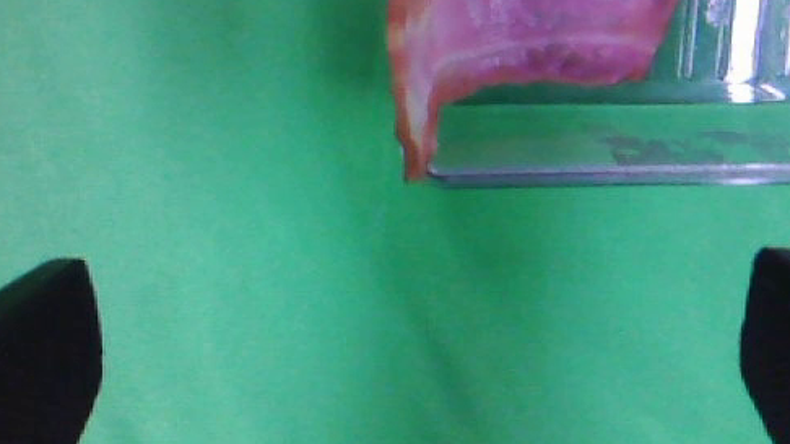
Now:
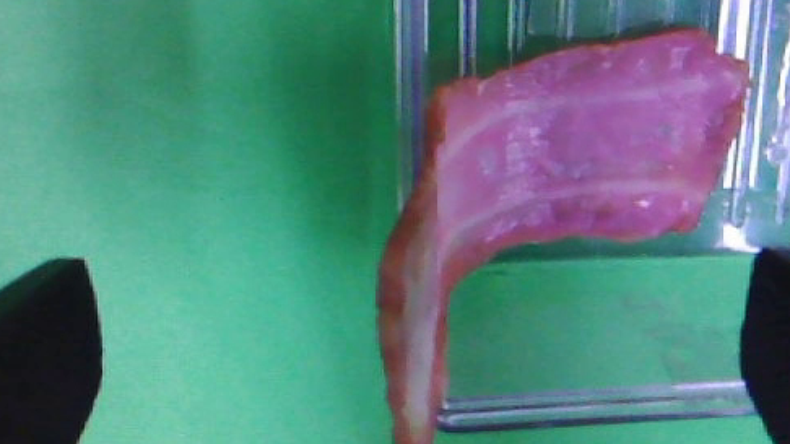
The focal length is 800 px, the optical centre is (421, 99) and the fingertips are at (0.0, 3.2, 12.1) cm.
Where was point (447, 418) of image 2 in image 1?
[438, 177]
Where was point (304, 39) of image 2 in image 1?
out of view
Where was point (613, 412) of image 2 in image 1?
[571, 179]
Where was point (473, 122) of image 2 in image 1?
out of view
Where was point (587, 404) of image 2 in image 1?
[551, 175]
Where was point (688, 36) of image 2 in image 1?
out of view
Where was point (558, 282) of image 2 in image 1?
[532, 122]
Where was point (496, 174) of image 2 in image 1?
[481, 20]
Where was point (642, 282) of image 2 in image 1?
[601, 117]
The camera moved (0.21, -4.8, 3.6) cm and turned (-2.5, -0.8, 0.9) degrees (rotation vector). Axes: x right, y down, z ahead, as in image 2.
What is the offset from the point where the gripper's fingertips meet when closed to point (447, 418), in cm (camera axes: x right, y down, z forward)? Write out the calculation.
In image 1: (438, 177)
Lens distortion: small
With the camera's turn undone = (438, 177) rotated by (2.5, 0.8, -0.9) degrees = (450, 142)
Parallax in y = 142 - 418 = -276 px
Pixels from centre = 142 - 99 = 43 px
Depth = (focal length · move down - pixels from centre · move ahead) / parallax = (800 · (-4.8) - 43 · 3.6) / (-276) = (-3840 - 154.8) / (-276) = -3994.8 / (-276) = 14.5 cm
Right of the camera = (x - centre x) · depth / focal length = (447 - 421) · 14.5 / 800 = 0.5 cm
Down from the camera = (y - centre y) · depth / focal length = (418 - 99) · 14.5 / 800 = 5.8 cm
Offset = (right, down, depth) - fingertips = (0.5, 5.8, 14.5) - (0.0, 3.2, 12.1) = (0.5, 2.6, 2.4) cm
Would the fingertips close on that exact spot? no
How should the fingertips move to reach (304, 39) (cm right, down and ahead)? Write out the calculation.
In image 1: out of view, so can't triangulate
Estimated depth ≈ 17.4 cm
Right of the camera = (x - centre x) · depth / focal length = (304 - 421) · 17.4 / 800 = -2.5 cm
Down from the camera = (y - centre y) · depth / focal length = (39 - 99) · 17.4 / 800 = -1.3 cm
Offset = (right, down, depth) - fingertips = (-2.5, -1.3, 17.4) - (0.0, 3.2, 12.1) = (-2.5, -4.5, 5.3) cm
Would the fingertips close on that exact spot? no
